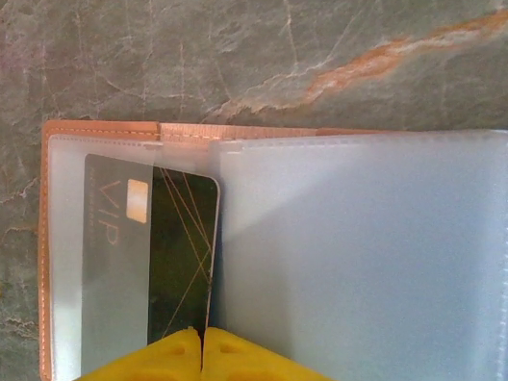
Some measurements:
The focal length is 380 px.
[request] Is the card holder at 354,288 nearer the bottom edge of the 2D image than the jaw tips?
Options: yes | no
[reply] no
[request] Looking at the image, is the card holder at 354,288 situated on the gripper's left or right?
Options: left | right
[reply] right
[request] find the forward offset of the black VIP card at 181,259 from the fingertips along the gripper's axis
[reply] 0.7 in
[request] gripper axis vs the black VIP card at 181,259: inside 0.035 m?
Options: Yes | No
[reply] Yes
